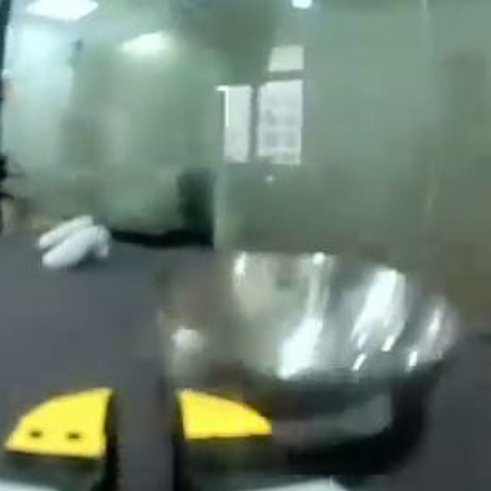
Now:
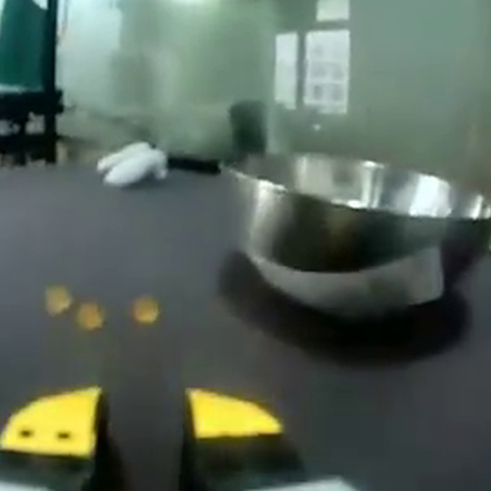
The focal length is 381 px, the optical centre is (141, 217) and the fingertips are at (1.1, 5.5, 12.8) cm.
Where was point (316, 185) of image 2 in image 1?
[256, 289]
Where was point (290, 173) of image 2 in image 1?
[229, 274]
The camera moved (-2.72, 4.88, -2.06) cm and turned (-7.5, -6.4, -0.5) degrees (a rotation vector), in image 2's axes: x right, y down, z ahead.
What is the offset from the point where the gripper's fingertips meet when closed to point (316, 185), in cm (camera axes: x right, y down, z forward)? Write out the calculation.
In image 1: (256, 289)
Lens distortion: too large to triangulate
Depth ~ 30.1 cm
Right of the camera ~ 14.9 cm
Down from the camera ~ -2.7 cm
Offset = (right, down, depth) - fingertips = (14.9, -2.7, 30.1) - (1.1, 5.5, 12.8) = (13.8, -8.2, 17.3) cm
If I closed now, would that point be between the fingertips? no
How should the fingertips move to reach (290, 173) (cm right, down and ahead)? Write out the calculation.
In image 1: (229, 274)
Lens distortion: too large to triangulate
Depth ~ 30.7 cm
Right of the camera ~ 12.8 cm
Down from the camera ~ -3.8 cm
Offset = (right, down, depth) - fingertips = (12.8, -3.8, 30.7) - (1.1, 5.5, 12.8) = (11.7, -9.3, 17.9) cm
If I closed now, would that point be between the fingertips? no
